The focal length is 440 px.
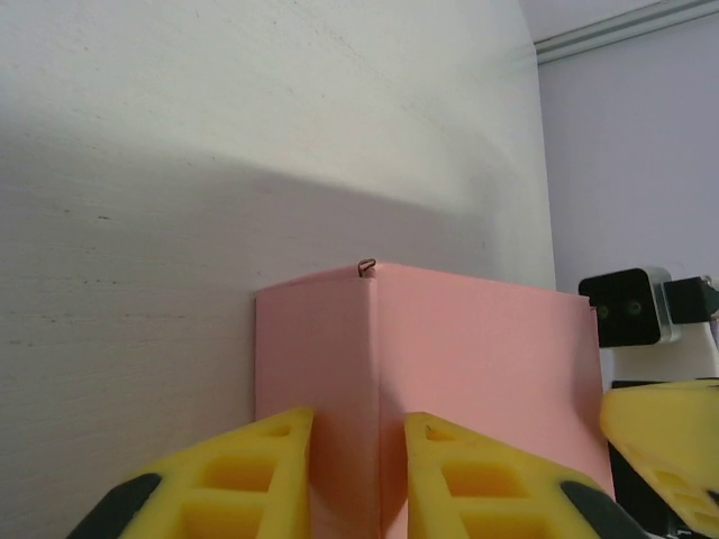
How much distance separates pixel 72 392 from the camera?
0.241ft

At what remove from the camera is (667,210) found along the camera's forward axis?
0.586m

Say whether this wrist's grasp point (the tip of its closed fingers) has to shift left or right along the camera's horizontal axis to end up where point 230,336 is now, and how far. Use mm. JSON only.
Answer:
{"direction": "left", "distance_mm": 32}

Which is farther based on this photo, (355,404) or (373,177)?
(373,177)

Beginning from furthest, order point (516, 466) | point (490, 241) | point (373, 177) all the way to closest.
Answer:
point (490, 241) > point (373, 177) > point (516, 466)

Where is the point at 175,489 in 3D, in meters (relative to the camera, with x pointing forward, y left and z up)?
(0.062, 0.025, -0.031)

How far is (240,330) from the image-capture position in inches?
4.23

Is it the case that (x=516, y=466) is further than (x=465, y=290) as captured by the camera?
No

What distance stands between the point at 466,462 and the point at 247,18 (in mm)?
119

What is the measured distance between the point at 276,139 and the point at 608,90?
68.4 centimetres

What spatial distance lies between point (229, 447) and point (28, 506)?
3.0cm

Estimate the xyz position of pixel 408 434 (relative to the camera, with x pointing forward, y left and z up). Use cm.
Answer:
(7.8, -0.9, -2.9)

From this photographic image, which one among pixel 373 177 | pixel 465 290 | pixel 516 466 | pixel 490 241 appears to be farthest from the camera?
pixel 490 241

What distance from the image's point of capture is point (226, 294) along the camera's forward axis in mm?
104

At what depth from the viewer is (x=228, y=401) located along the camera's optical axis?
4.03 inches

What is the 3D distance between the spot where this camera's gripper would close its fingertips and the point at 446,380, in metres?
0.021

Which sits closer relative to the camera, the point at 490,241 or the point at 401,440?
the point at 401,440

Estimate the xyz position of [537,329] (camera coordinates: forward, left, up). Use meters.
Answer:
(0.134, -0.055, -0.018)

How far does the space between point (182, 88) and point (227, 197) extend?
0.026 m

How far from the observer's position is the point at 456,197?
263mm

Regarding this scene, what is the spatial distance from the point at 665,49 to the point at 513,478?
761 mm

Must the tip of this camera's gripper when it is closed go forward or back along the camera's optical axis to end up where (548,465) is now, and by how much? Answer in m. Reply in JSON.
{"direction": "back", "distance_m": 0.026}

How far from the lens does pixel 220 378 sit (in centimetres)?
10.1

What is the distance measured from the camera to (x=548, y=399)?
5.21 inches

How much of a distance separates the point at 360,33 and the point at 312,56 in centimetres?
4.2

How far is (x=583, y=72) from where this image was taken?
656 millimetres

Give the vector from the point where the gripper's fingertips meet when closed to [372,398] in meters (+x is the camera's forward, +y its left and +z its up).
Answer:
(-0.014, -0.001, 0.011)
